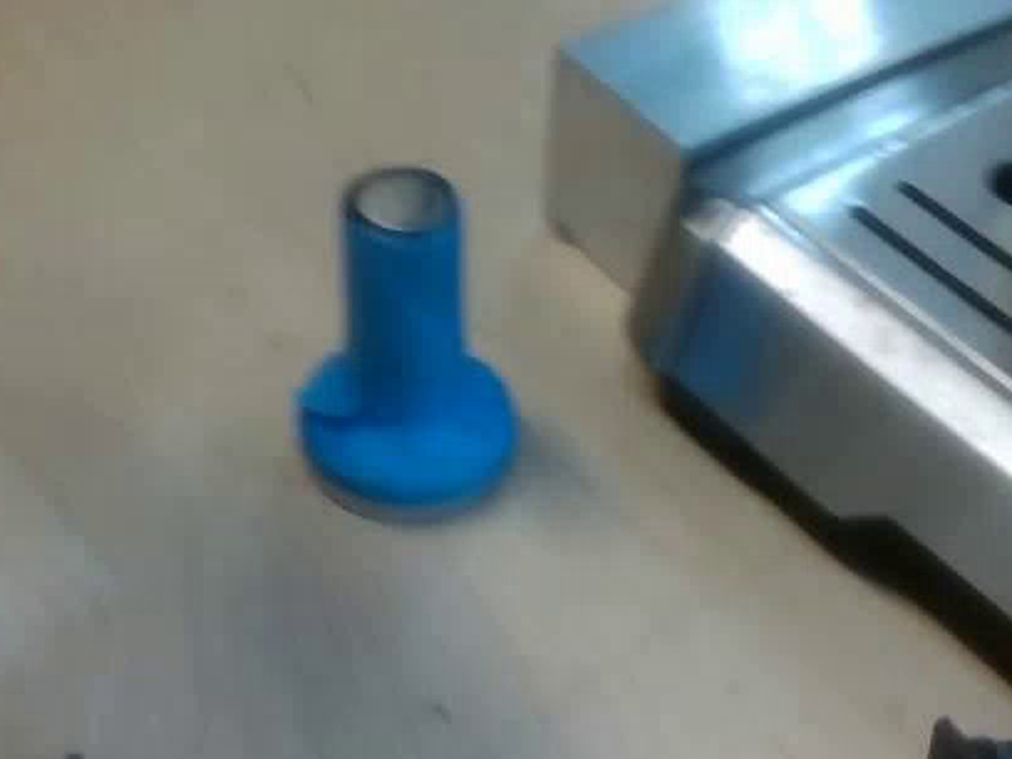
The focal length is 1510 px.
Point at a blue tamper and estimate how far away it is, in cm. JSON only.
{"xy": [410, 363], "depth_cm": 32.0}
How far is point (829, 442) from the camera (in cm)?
32.6
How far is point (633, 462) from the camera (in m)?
0.358
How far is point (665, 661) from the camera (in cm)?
32.1
